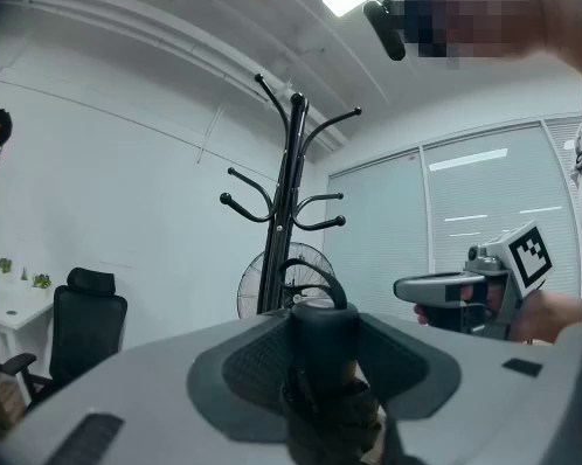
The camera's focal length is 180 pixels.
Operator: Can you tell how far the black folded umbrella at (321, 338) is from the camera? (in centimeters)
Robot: 8.9 centimeters
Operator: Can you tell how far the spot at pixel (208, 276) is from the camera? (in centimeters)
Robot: 143.8 centimeters
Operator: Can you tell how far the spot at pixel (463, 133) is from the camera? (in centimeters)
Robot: 89.9 centimeters
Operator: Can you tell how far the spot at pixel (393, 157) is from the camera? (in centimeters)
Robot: 142.6 centimeters
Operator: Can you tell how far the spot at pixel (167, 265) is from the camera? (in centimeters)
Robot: 125.0 centimeters
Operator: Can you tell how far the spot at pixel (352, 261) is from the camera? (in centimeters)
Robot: 157.0 centimeters
